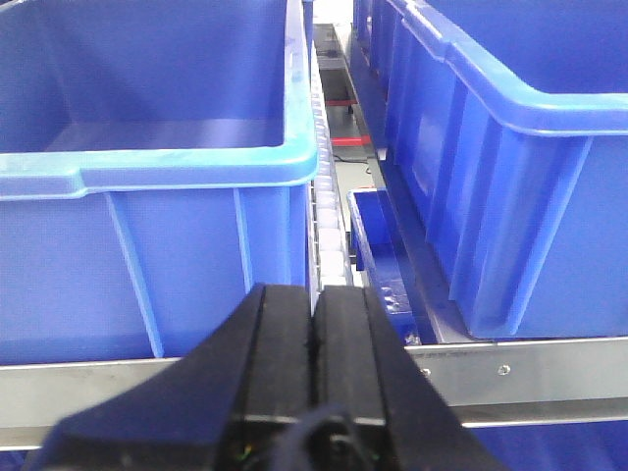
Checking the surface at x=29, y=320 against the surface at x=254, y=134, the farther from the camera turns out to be the surface at x=254, y=134.
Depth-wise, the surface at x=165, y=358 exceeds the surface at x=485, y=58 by 4.9 centimetres.
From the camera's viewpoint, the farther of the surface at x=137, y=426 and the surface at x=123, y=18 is the surface at x=123, y=18.
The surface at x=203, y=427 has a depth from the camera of 6.1 centimetres.
